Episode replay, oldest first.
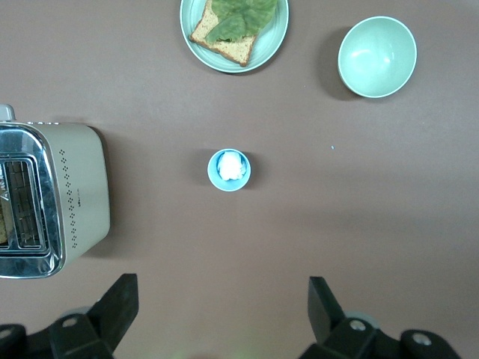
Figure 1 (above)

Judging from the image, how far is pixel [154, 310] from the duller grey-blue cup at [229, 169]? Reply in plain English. The distance from pixel [154, 310] to the duller grey-blue cup at [229, 169] is 38.4 cm.
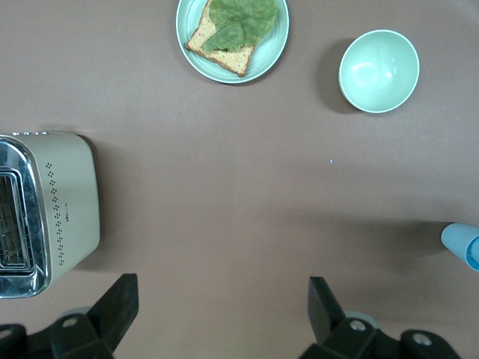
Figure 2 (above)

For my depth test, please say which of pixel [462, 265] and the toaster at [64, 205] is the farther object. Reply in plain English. Comparing how far pixel [462, 265] and the toaster at [64, 205] are from the camera, the farther is pixel [462, 265].
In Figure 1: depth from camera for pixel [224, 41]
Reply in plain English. By my estimate, pixel [224, 41] is 53.4 cm from the camera.
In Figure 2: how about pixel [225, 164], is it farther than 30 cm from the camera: Yes
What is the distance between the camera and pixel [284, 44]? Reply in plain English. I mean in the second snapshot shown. Looking through the camera, pixel [284, 44] is about 51.2 cm away.
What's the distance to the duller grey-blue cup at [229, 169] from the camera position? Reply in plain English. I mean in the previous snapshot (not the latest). The duller grey-blue cup at [229, 169] appears at a camera distance of 56.5 cm.
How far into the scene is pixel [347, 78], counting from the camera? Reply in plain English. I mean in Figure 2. Along the camera's viewing axis, pixel [347, 78] is 52.4 cm out.
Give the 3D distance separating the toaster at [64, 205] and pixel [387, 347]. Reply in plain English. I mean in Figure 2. The toaster at [64, 205] and pixel [387, 347] sit about 50.0 cm from each other.
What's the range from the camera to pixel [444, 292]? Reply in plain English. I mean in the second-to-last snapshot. The distance from the camera to pixel [444, 292] is 63.3 cm.
